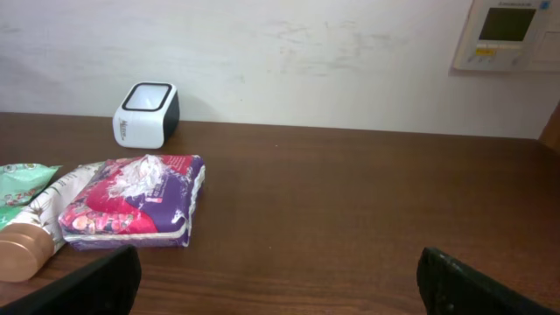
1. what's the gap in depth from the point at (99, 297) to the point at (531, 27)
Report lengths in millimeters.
448 millimetres.
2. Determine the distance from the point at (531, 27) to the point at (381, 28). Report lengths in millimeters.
274 millimetres.
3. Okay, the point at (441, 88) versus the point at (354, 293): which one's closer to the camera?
The point at (354, 293).
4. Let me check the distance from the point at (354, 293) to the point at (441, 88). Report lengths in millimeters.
499 millimetres.
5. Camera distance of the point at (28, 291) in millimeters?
262 millimetres.
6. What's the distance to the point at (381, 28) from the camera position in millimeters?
541 millimetres.
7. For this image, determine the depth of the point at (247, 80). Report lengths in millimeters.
596 millimetres.
